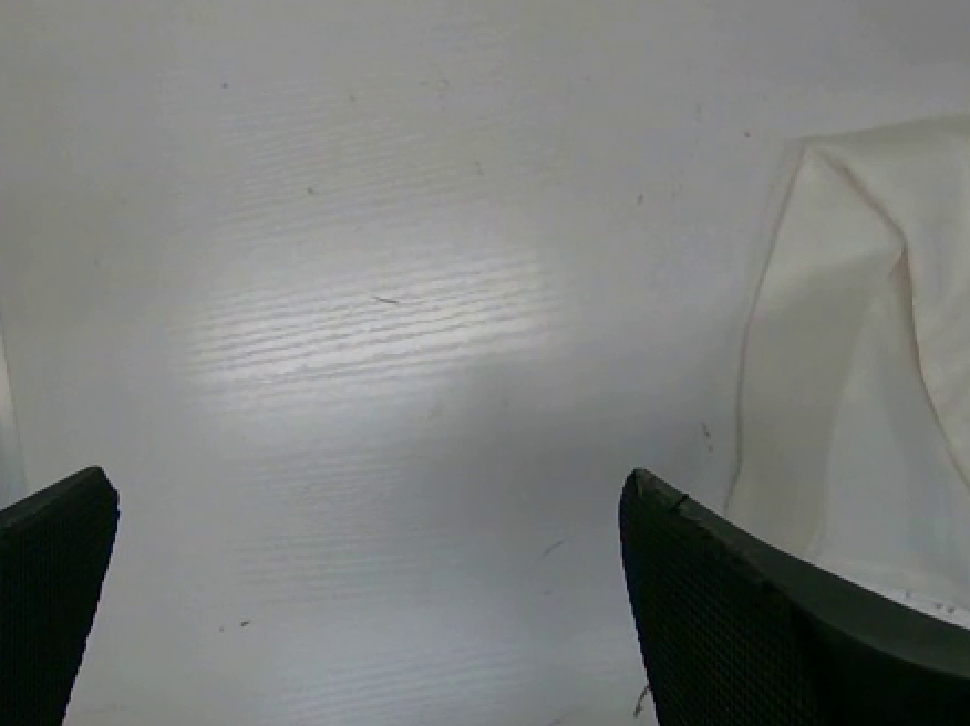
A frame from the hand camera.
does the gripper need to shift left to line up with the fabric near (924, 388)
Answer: no
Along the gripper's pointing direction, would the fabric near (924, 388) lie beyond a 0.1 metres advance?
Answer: yes
